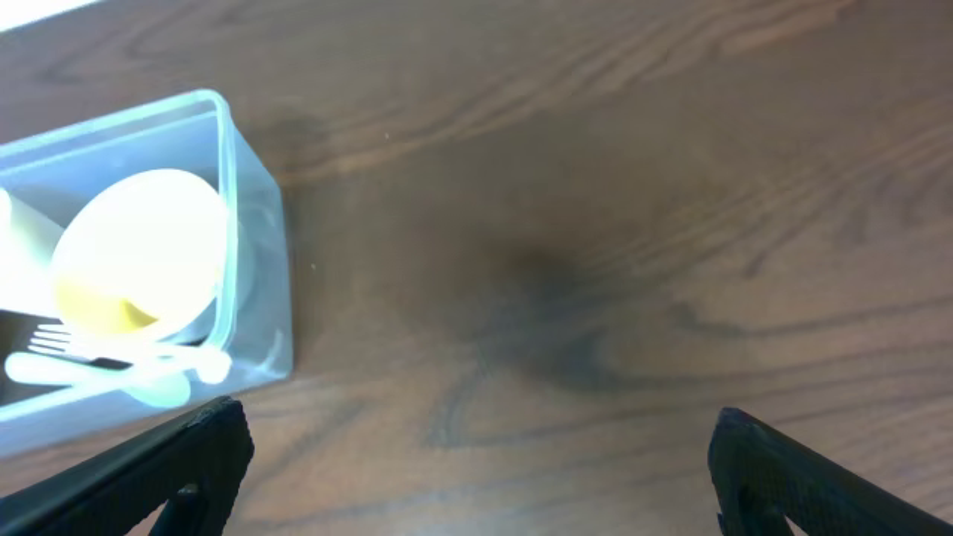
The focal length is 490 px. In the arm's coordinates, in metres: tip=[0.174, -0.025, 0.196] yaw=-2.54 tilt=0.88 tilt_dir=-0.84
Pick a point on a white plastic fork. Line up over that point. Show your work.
White plastic fork: pixel (54, 341)
Where the gripper would land: (529, 478)
Offset right in the image ≈ -0.352 m
Offset up in the image ≈ 0.092 m
Image right, in the arm's axes = (cos(yaw), sin(yaw)) = (cos(-2.54), sin(-2.54)) = (-0.824, -0.566)
Image up, in the arm's axes = (-sin(yaw), cos(yaw)) = (0.566, -0.824)
Move = offset right × image right + offset up × image up = -0.352 × (-0.824, -0.566) + 0.092 × (0.566, -0.824) = (0.342, 0.123) m
Goal = tip + move = (0.174, -0.025) + (0.342, 0.123) = (0.516, 0.098) m
Distance to move = √(0.342² + 0.123²) = 0.363 m
Already lined up (within 0.02 m)? 0.363 ≥ 0.02, so no
